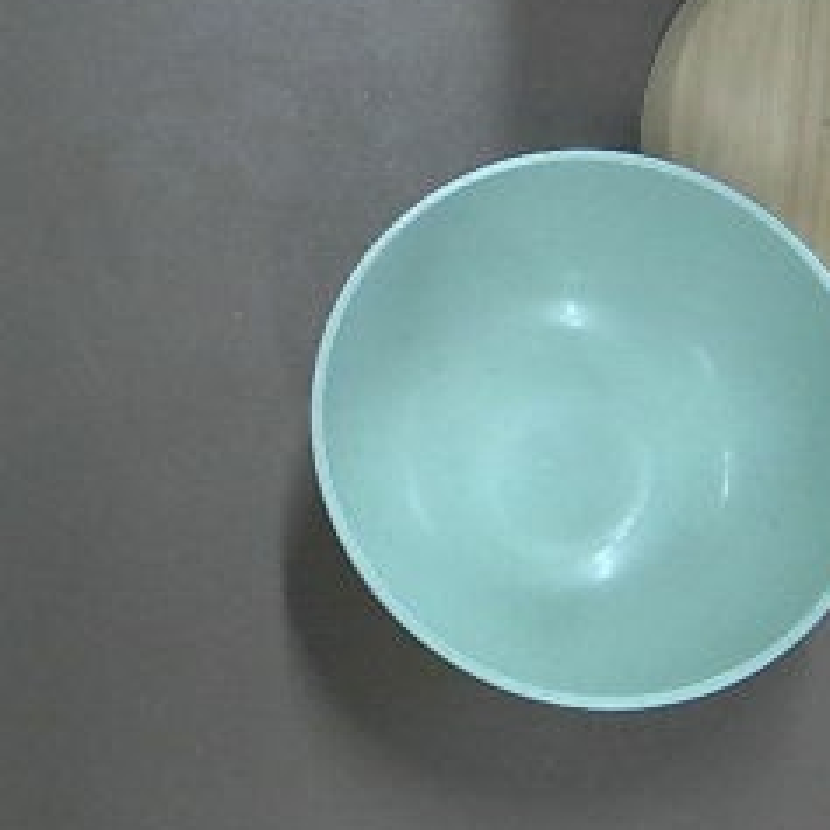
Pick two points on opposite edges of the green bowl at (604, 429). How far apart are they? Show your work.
Actual size: about 13.3 cm
Edge pixels: (598, 152), (598, 705)
Apparent size = 705 - 152 = 553 px
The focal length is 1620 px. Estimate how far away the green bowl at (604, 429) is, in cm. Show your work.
Depth = focal length * actual size / apparent size = 1620 * 13.3 / 553 = 39.0 cm
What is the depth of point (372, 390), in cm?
40.4
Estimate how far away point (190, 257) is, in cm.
45.0
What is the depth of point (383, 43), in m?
0.462
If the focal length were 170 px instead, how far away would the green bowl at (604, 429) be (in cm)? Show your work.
Depth = focal length * actual size / apparent size = 170 * 13.3 / 553 = 4.1 cm
